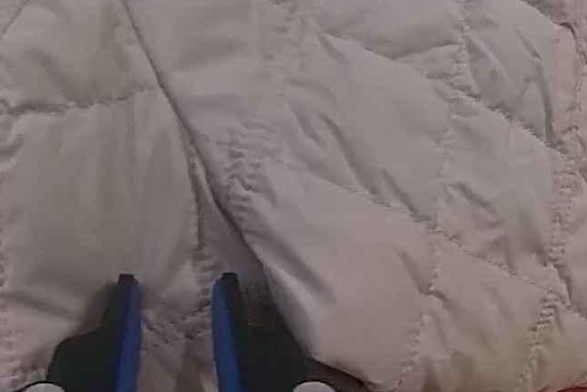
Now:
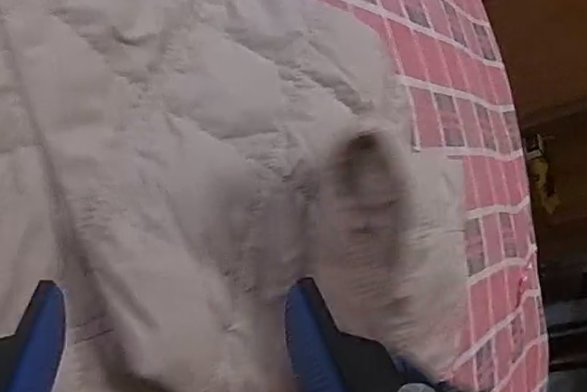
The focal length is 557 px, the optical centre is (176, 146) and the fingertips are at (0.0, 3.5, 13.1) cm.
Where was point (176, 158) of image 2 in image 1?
[340, 84]
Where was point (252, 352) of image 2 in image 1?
[462, 318]
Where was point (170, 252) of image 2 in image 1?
[343, 199]
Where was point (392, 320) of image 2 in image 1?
out of view
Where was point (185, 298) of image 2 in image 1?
[367, 255]
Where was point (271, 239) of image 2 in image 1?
[470, 173]
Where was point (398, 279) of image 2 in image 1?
out of view
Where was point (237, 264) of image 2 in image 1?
[432, 207]
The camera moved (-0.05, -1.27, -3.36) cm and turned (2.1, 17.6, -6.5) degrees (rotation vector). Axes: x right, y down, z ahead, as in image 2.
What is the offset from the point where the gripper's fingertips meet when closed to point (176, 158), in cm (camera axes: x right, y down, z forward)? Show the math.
In image 1: (340, 84)
Lens distortion: small
Without the rotation = (340, 84) rotated by (-2.1, -17.6, 6.5) degrees = (169, 115)
Shift in y = 115 − 158 = -43 px
Pixels from centre = 115 − 146 = -31 px
Depth = (focal length × move down − pixels from centre × move ahead) / shift = (557 × (-1.27) − (-31) × (-3.36)) / (-43) = (-707.39 − 104.16) / (-43) = -811.55 / (-43) = 18.9 cm
Right of the camera = (x − centre x) × depth / focal length = (176 − 176) × 18.9 / 557 = 0.0 cm
Down from the camera = (y − centre y) × depth / focal length = (158 − 146) × 18.9 / 557 = 0.4 cm
From the fingertips = (right, down, depth) − fingertips = (0.0, 0.4, 18.9) − (0.0, 3.5, 13.1) = (0.0, -3.1, 5.8) cm
Between the fingers? no
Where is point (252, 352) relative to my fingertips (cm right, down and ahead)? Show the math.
In image 1: (462, 318)
Lens distortion: too large to triangulate
Depth ≈ 18.1 cm
Right of the camera ≈ 2.6 cm
Down from the camera ≈ 7.1 cm
From the fingertips = (right, down, depth) − fingertips = (2.6, 7.1, 18.1) − (0.0, 3.5, 13.1) = (2.6, 3.6, 5.0) cm
Between the fingers? no
